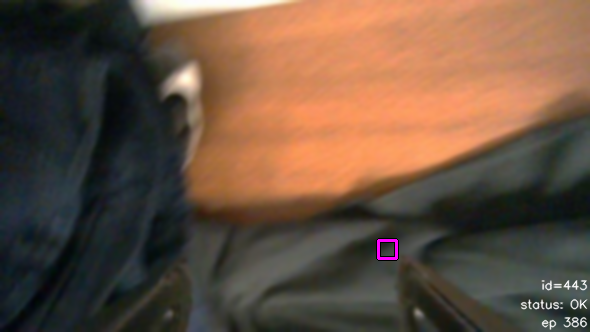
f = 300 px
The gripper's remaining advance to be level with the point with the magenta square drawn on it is 8.9 cm.
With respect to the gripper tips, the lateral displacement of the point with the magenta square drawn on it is 6.4 cm right.
